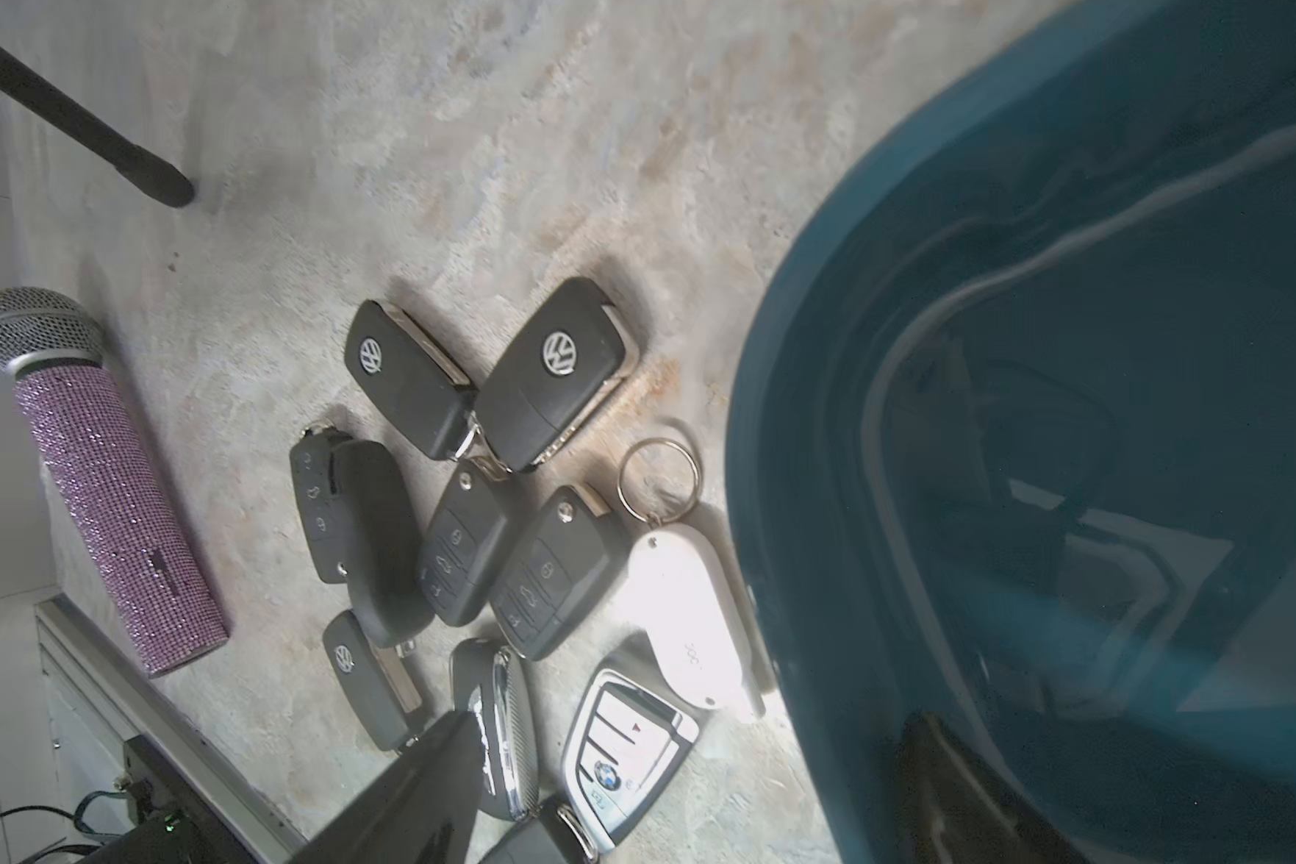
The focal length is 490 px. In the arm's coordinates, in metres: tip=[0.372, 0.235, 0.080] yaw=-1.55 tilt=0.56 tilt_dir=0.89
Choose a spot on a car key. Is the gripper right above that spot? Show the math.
Car key: at (570, 553)
Where the gripper would land: (782, 593)
Offset right in the image ≈ -0.068 m
Offset up in the image ≈ 0.007 m
Image right, in the arm's axes = (cos(yaw), sin(yaw)) = (cos(-1.55), sin(-1.55)) = (0.021, -1.000)
Image up, in the arm's axes = (-sin(yaw), cos(yaw)) = (1.000, 0.021)
Move = offset right · image right + offset up · image up = -0.068 · (0.021, -1.000) + 0.007 · (1.000, 0.021) = (0.006, 0.068) m
Target = tip + move = (0.372, 0.235) + (0.006, 0.068) = (0.378, 0.303) m
Length of the move = √(0.006² + 0.068²) = 0.068 m
Lined up (within 0.02 m)? 0.068 ≥ 0.02, so no
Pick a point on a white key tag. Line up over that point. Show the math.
White key tag: at (693, 623)
Where the gripper would land: (782, 593)
Offset right in the image ≈ -0.025 m
Offset up in the image ≈ -0.009 m
Image right, in the arm's axes = (cos(yaw), sin(yaw)) = (cos(-1.55), sin(-1.55)) = (0.021, -1.000)
Image up, in the arm's axes = (-sin(yaw), cos(yaw)) = (1.000, 0.021)
Move = offset right · image right + offset up · image up = -0.025 · (0.021, -1.000) + (-0.009) · (1.000, 0.021) = (-0.010, 0.025) m
Target = tip + move = (0.372, 0.235) + (-0.010, 0.025) = (0.362, 0.260) m
Length of the move = √((-0.010)² + 0.025²) = 0.027 m
Lined up already (within 0.02 m)? 0.027 ≥ 0.02, so no
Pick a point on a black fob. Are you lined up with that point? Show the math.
Black fob: at (570, 354)
Where the gripper would land: (782, 593)
Offset right in the image ≈ -0.062 m
Offset up in the image ≈ 0.068 m
Image right, in the arm's axes = (cos(yaw), sin(yaw)) = (cos(-1.55), sin(-1.55)) = (0.021, -1.000)
Image up, in the arm's axes = (-sin(yaw), cos(yaw)) = (1.000, 0.021)
Move = offset right · image right + offset up · image up = -0.062 · (0.021, -1.000) + 0.068 · (1.000, 0.021) = (0.067, 0.063) m
Target = tip + move = (0.372, 0.235) + (0.067, 0.063) = (0.439, 0.298) m
Length of the move = √(0.067² + 0.063²) = 0.092 m
Lined up (within 0.02 m)? 0.092 ≥ 0.02, so no
